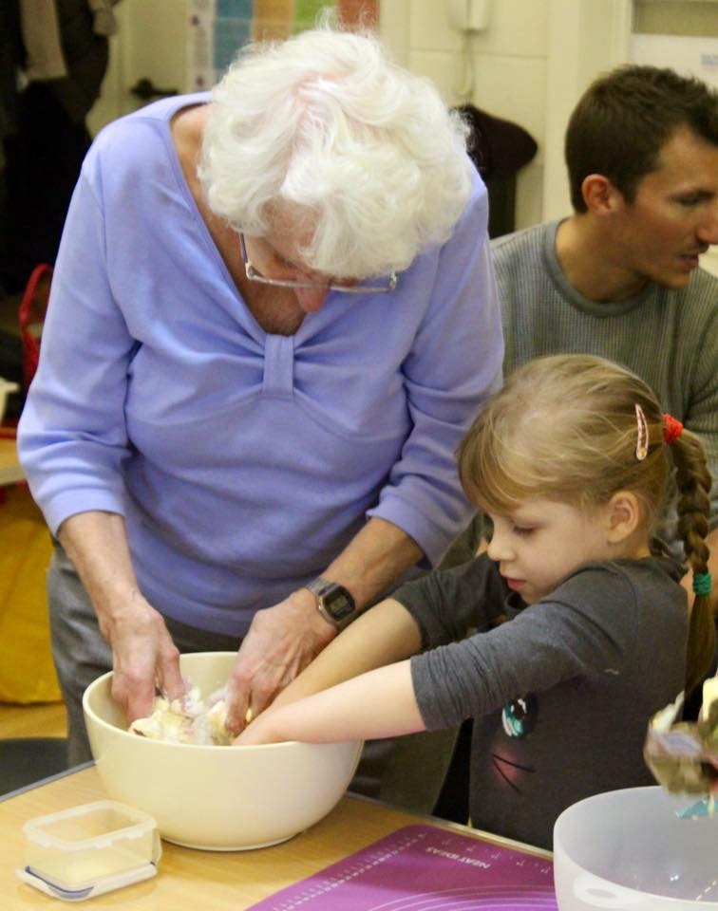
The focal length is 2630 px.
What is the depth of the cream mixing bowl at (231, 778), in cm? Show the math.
Opposite edges: (90, 748), (361, 748)
Physical size ≈ 21.8 cm
Apparent size = 361 - 90 = 271 px
Distance from the camera = focal length × physical size / apparent size = 2630 × 21.8 / 271 = 211.6 cm
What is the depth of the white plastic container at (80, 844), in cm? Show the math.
Opposite edges: (18, 873), (159, 835)
Physical size ≈ 11.7 cm
Apparent size = √((159 - 18)² + (873 - 835)²) = 146 px
Distance from the camera = focal length × physical size / apparent size = 2630 × 11.7 / 146 = 210.8 cm
